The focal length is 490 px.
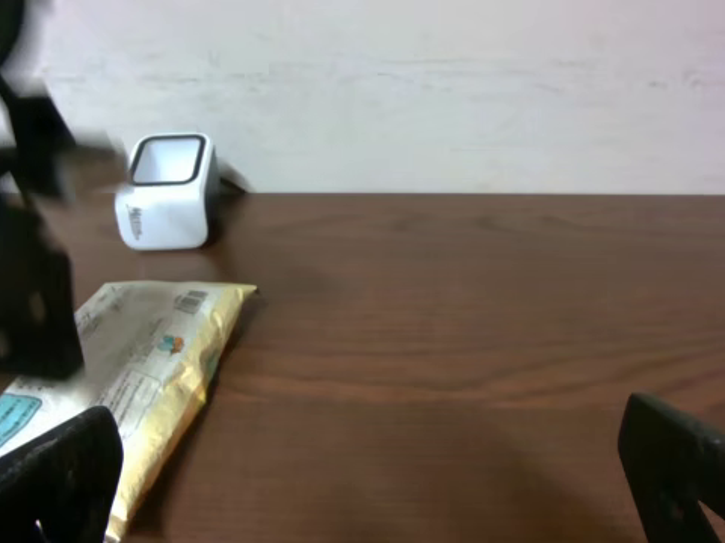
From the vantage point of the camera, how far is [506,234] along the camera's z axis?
0.499 meters

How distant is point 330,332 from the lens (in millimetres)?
377

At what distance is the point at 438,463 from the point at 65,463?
23.1 centimetres

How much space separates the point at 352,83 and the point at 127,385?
0.387m

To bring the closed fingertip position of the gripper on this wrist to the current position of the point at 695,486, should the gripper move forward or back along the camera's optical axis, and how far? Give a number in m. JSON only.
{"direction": "back", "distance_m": 0.020}

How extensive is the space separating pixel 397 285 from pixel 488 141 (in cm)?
23.2

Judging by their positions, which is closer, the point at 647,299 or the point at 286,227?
the point at 647,299

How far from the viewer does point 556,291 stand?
413 mm

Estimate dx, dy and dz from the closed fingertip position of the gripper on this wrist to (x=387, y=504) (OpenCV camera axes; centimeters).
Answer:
(1.4, 8.7, 16.1)

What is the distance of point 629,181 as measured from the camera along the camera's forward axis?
0.565 metres

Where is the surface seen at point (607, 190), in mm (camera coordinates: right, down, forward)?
(288, -95, 573)

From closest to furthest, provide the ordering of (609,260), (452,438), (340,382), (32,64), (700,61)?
(452,438), (340,382), (609,260), (700,61), (32,64)

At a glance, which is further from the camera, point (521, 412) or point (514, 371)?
point (514, 371)

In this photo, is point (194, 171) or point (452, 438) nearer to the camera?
point (452, 438)

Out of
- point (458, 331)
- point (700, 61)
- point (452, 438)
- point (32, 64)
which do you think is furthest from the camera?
point (32, 64)

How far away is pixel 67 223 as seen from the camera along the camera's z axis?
55.3cm

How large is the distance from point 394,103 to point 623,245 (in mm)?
277

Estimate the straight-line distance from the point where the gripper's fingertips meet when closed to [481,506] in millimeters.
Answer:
191

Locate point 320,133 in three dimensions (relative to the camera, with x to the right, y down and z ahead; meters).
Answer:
(-0.047, -0.159, 0.562)

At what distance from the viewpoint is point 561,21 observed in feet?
1.583

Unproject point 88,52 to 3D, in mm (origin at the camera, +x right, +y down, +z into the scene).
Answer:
(-300, -241, 531)

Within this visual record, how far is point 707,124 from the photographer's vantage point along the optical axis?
524mm

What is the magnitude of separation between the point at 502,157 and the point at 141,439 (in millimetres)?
466

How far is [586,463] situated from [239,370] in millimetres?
227

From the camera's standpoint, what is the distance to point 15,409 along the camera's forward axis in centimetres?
27.3

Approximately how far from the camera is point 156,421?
26.6 cm

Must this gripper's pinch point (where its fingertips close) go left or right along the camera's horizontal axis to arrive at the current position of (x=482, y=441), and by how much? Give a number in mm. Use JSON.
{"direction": "right", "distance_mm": 71}
